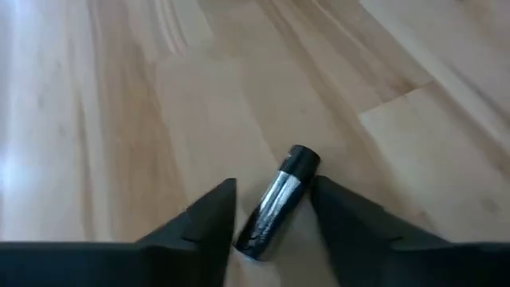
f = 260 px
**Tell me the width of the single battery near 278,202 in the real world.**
about 1.1 centimetres

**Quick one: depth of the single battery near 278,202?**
about 8.7 centimetres

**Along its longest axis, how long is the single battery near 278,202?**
about 4.2 centimetres

